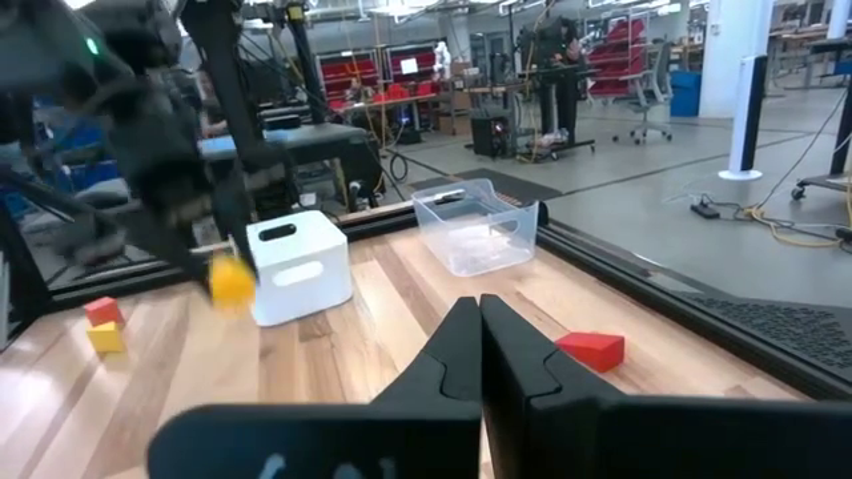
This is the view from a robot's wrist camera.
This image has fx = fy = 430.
Lining my fingers up with the white bin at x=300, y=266 takes a sideways move of 167 mm left.
Lining my fingers up with the red wedge takes a sideways move of 129 mm right.
Lining my fingers up with the yellow cylinder takes a sideways move of 157 mm left.
Along the gripper's pointing direction, the red wedge lies ahead of the fingertips by 225 mm.
Along the tool axis, the yellow cylinder sits beyond the tool tip by 188 mm.
